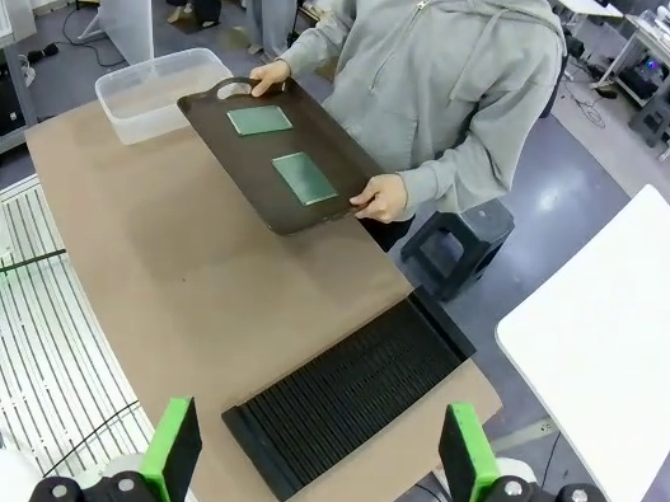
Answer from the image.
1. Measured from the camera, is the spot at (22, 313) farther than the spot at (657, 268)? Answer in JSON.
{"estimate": false}
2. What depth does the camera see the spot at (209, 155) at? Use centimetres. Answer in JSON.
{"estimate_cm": 104.2}
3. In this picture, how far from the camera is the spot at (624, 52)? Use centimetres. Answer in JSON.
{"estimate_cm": 344.0}
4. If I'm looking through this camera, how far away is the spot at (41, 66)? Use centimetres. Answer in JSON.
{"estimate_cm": 231.0}
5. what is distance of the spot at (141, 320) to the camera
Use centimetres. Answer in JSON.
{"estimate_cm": 79.3}
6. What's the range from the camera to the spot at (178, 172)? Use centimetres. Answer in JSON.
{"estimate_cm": 99.7}
